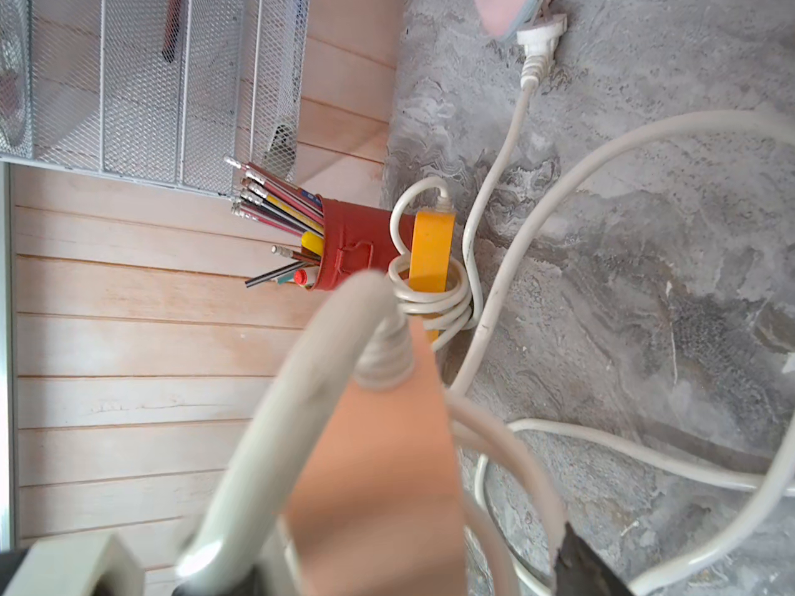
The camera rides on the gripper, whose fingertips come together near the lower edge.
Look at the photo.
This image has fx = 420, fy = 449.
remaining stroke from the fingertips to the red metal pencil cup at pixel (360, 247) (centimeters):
34.7
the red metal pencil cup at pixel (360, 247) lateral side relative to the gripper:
left
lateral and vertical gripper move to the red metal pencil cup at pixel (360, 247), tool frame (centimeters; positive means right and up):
[-5.3, -3.5]
